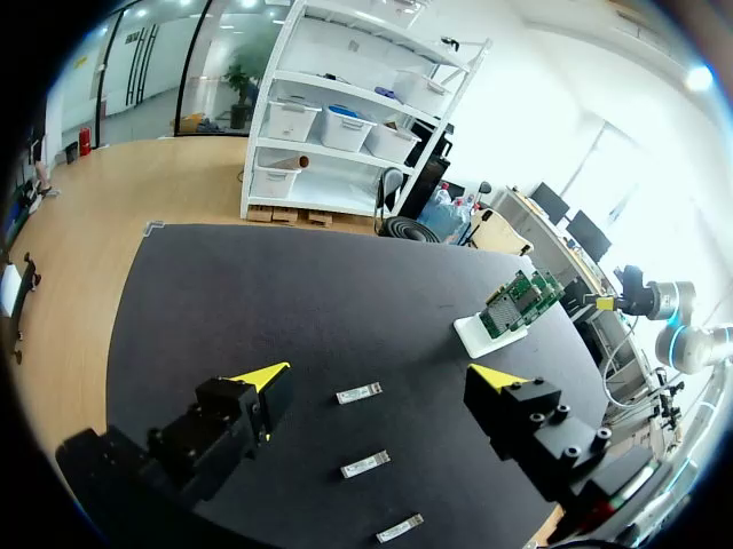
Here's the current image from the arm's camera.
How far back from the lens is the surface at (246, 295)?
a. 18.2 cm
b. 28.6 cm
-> b
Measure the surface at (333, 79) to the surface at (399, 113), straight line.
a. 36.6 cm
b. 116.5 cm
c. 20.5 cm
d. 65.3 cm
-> d
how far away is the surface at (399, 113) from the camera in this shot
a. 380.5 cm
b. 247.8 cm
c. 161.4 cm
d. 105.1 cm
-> c
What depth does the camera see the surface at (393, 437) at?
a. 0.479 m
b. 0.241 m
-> b
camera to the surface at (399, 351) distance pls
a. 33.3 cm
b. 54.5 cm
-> a
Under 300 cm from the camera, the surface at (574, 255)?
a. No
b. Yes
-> b
